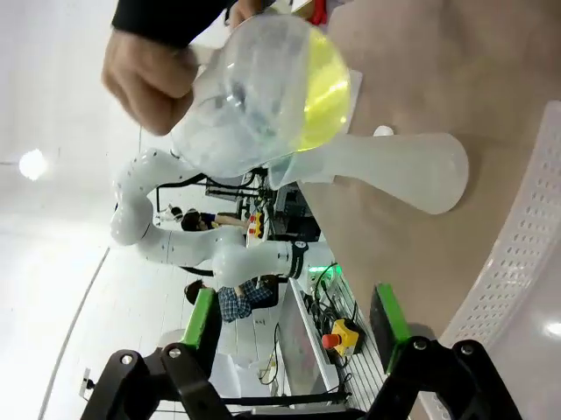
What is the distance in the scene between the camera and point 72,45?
3.040 meters

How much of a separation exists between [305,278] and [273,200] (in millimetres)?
1179

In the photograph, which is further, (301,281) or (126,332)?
(126,332)

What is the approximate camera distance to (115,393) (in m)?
0.076

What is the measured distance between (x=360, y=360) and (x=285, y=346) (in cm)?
58.0

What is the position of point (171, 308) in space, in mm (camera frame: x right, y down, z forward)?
(-1121, 949, 3010)

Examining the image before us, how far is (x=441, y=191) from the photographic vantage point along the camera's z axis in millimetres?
335

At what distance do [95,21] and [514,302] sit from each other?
4528 millimetres

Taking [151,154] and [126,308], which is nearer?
[151,154]

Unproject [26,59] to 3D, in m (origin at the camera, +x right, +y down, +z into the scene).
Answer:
(-3.415, -2.082, 2.880)

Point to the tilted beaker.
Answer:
[255,105]

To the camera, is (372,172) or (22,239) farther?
(22,239)

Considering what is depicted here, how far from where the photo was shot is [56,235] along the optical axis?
3284 millimetres

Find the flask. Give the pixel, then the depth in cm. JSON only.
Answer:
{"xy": [408, 171], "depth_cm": 32.6}

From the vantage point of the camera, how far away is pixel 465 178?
0.326 m

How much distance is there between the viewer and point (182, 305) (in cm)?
308.3

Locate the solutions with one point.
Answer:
[323, 87]

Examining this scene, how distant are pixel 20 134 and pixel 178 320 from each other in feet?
11.580

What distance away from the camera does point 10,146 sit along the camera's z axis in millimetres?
3359

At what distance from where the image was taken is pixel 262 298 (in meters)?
2.996
